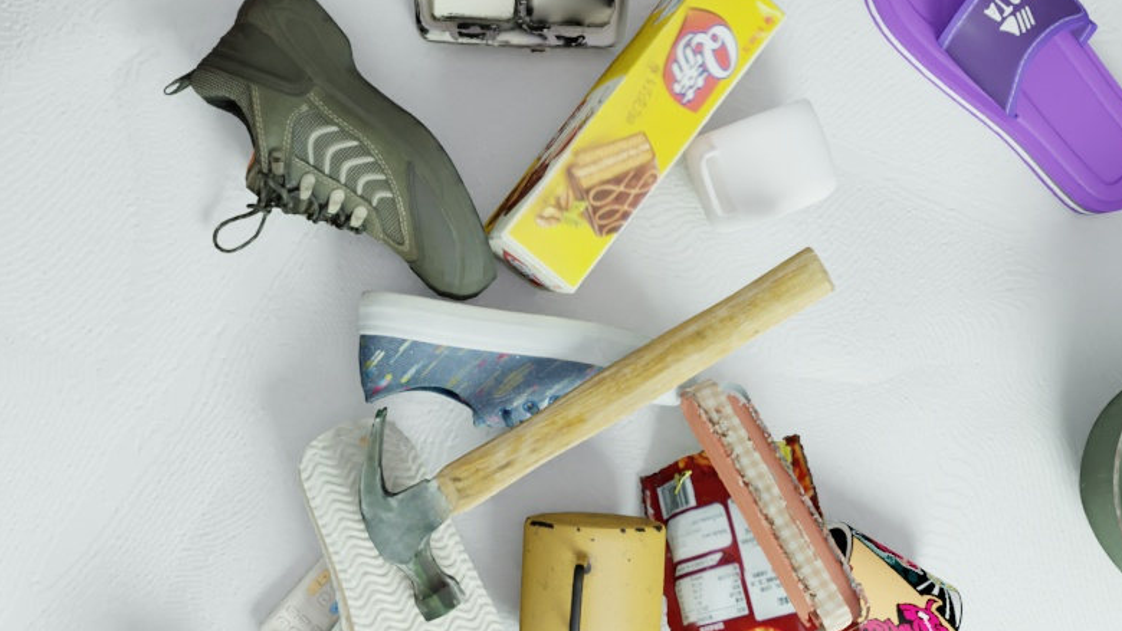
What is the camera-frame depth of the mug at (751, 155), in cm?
89.5
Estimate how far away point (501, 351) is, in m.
0.841
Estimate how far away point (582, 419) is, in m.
0.815
